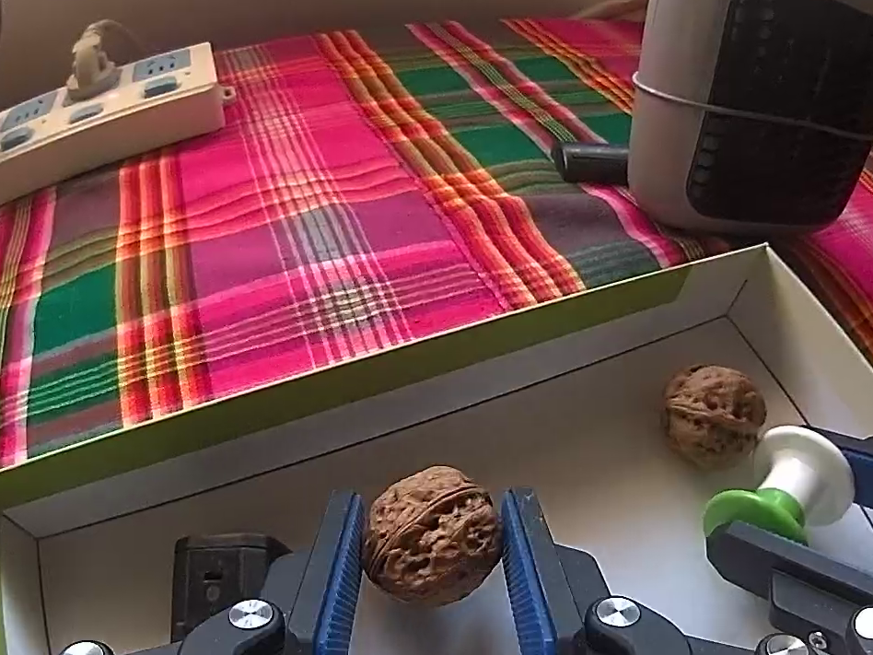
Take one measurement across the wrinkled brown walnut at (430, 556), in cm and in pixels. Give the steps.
Real size ≈ 2.9 cm
Opposite edges: (428, 606), (436, 465)
Size in pixels = √((436 − 428)² + (606 − 465)²) = 141 px
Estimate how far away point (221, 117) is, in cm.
25.3
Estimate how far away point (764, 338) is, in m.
0.171
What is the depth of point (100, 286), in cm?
18.7
